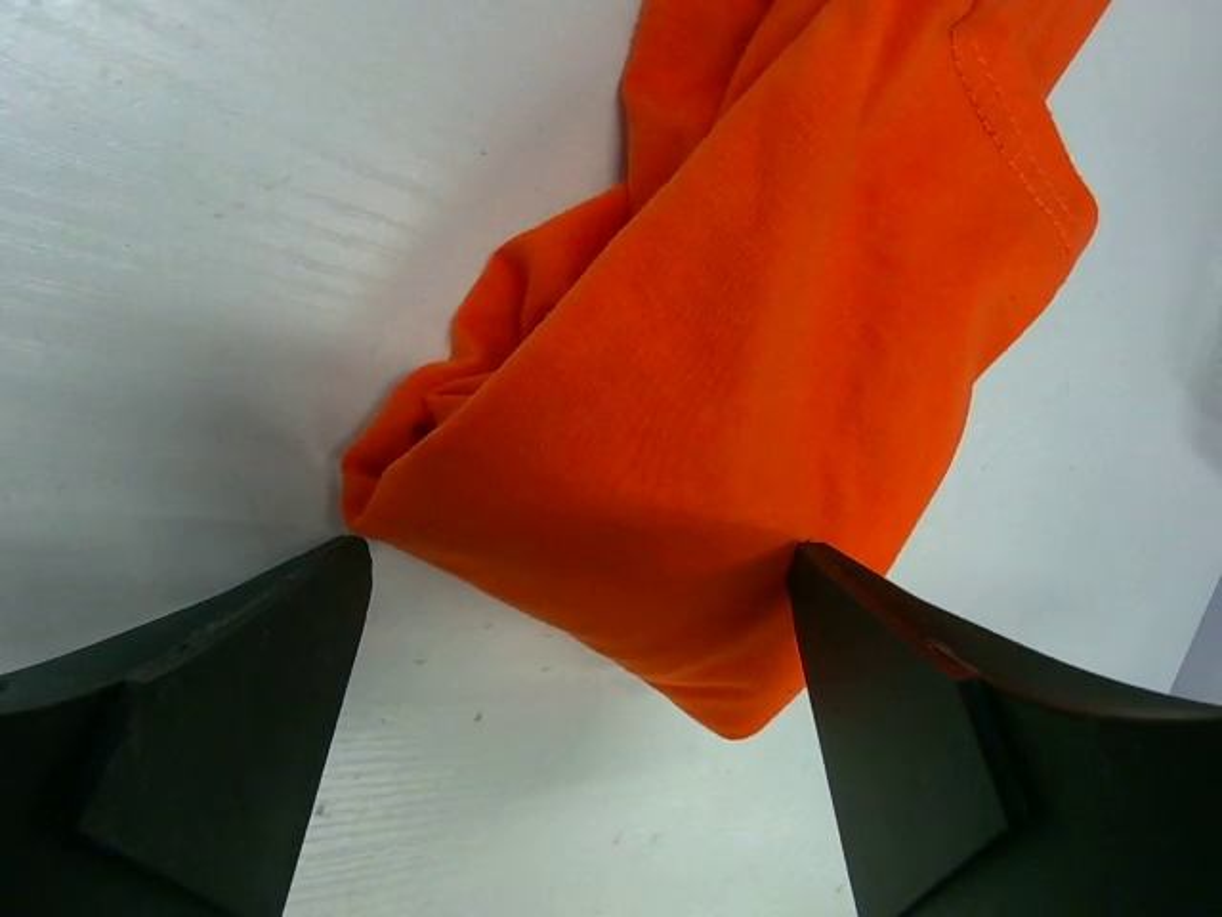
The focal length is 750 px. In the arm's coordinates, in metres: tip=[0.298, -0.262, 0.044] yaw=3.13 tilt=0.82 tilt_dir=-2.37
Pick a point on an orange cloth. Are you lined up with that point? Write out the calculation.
Orange cloth: at (711, 371)
Spot straight below the gripper: (575, 555)
Offset right in the picture ≈ 0.014 m
Offset up in the picture ≈ 0.040 m
Picture right, in the arm's axes = (cos(yaw), sin(yaw)) = (cos(3.13), sin(3.13)) = (-1.000, 0.012)
Picture up, in the arm's axes = (-sin(yaw), cos(yaw)) = (-0.012, -1.000)
Move = offset right * picture right + offset up * picture up = 0.014 * (-1.000, 0.012) + 0.040 * (-0.012, -1.000) = (-0.014, -0.040) m
Goal = tip + move = (0.298, -0.262) + (-0.014, -0.040) = (0.284, -0.302) m
Length of the move = sqrt((-0.014)^2 + (-0.040)^2) = 0.042 m
Lined up (within 0.02 m)? 0.042 >= 0.02, so no
